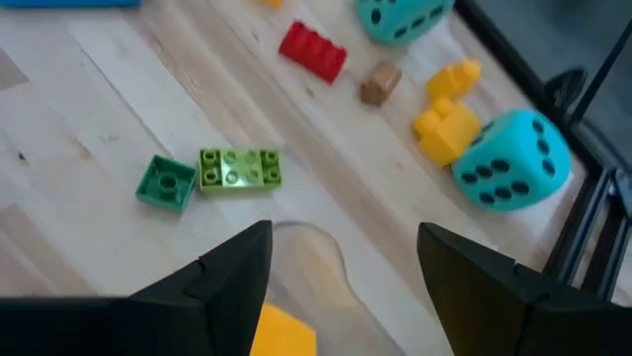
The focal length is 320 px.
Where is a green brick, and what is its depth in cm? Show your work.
Location: (165, 187)
Edge pixels: (143, 176), (191, 192)
Span in pixels = √((191 - 143)² + (192 - 176)²) = 51 px
Physical span ≈ 3.3 cm
Depth = focal length × physical span / span in pixels = 320 × 3.3 / 51 = 20.7 cm
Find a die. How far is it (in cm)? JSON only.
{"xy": [512, 169], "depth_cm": 30.1}
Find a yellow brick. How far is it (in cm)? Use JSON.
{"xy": [283, 336], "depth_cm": 21.0}
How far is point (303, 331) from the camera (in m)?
0.216
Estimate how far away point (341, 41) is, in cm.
36.4
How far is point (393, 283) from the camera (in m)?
0.293
